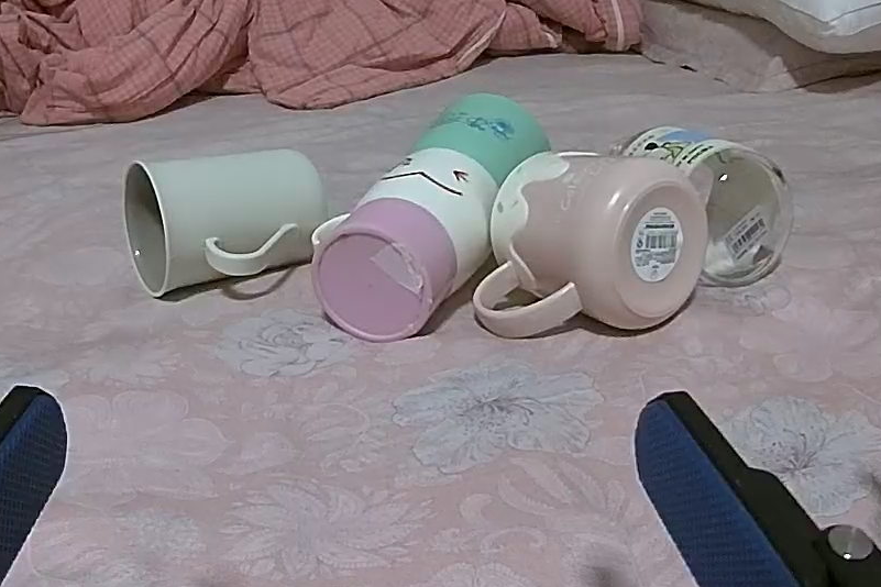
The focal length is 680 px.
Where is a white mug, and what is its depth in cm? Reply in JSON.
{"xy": [223, 220], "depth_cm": 37.8}
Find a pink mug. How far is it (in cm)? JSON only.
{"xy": [614, 234], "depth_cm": 28.3}
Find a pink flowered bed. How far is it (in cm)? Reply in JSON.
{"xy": [350, 564], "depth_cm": 18.0}
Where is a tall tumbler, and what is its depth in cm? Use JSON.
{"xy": [421, 223], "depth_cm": 32.8}
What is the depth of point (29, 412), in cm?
9.4
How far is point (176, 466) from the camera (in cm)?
23.2
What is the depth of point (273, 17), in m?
1.06
